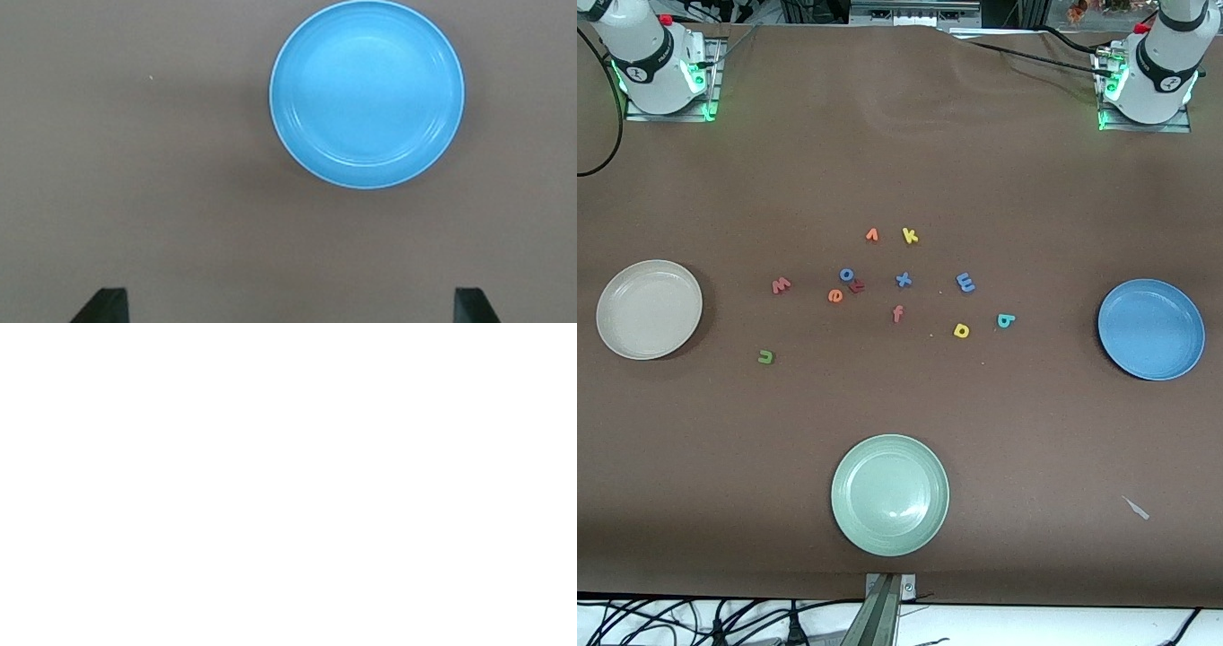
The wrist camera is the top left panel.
<question>Which direction along each gripper axis, and how far, to get the fingertips on the empty blue plate at (x=365, y=93)? No need to be exact.</question>
<answer>right: 5 cm, then up: 2 cm, then forward: 41 cm</answer>
